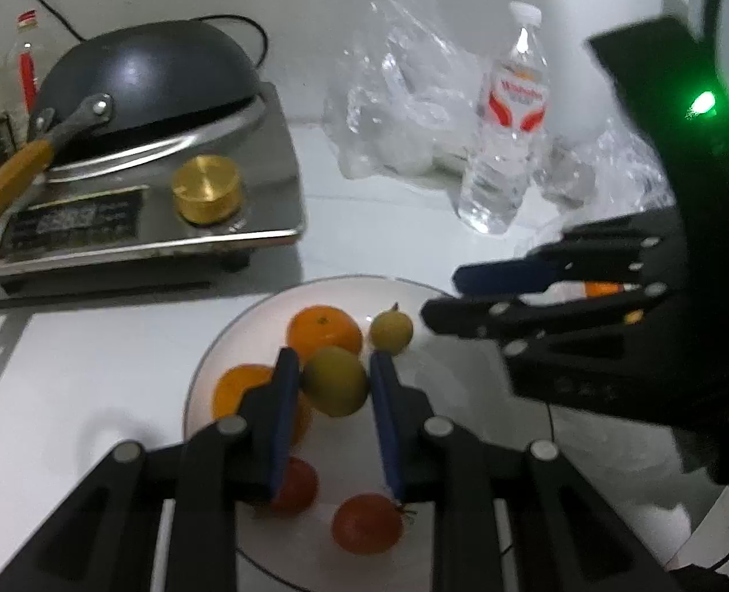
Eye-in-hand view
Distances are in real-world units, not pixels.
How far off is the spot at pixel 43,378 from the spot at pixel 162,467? Approximately 192 mm
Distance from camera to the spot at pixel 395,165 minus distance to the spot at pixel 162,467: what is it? Approximately 336 mm
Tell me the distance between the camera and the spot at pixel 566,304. Approximately 108 mm
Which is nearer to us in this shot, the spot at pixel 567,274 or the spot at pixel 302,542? The spot at pixel 302,542
